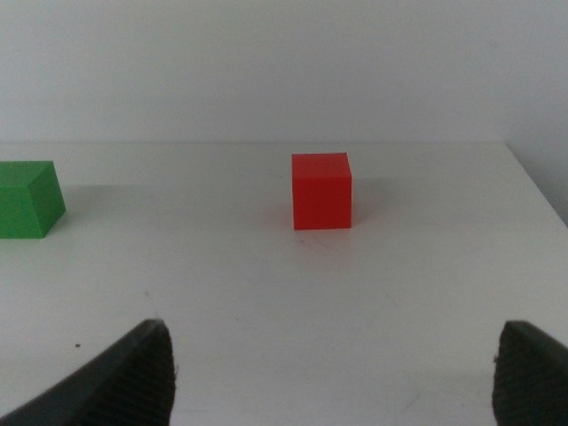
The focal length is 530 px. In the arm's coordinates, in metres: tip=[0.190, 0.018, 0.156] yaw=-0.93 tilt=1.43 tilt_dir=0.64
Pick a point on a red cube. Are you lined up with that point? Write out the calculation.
Red cube: at (323, 188)
Going straight down, the gripper lands: below the image
Offset right in the image ≈ 0.004 m
Offset up in the image ≈ 0.310 m
Image right, in the arm's axes = (cos(yaw), sin(yaw)) = (cos(-0.93), sin(-0.93)) = (0.598, -0.802)
Image up, in the arm's axes = (-sin(yaw), cos(yaw)) = (0.802, 0.598)
Move = offset right × image right + offset up × image up = 0.004 × (0.598, -0.802) + 0.310 × (0.802, 0.598) = (0.251, 0.182) m
Target = tip + move = (0.190, 0.018) + (0.251, 0.182) = (0.441, 0.200) m
Length of the move = √(0.251² + 0.182²) = 0.310 m
Lined up (within 0.02 m)? 0.310 ≥ 0.02, so no
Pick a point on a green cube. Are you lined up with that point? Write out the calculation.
Green cube: at (17, 198)
Going straight down, the gripper lands: below the image
Offset right in the image ≈ -0.247 m
Offset up in the image ≈ 0.304 m
Image right, in the arm's axes = (cos(yaw), sin(yaw)) = (cos(-0.93), sin(-0.93)) = (0.598, -0.802)
Image up, in the arm's axes = (-sin(yaw), cos(yaw)) = (0.802, 0.598)
Move = offset right × image right + offset up × image up = -0.247 × (0.598, -0.802) + 0.304 × (0.802, 0.598) = (0.096, 0.380) m
Target = tip + move = (0.190, 0.018) + (0.096, 0.380) = (0.286, 0.398) m
Length of the move = √(0.096² + 0.380²) = 0.392 m
Lined up (within 0.02 m)? 0.392 ≥ 0.02, so no
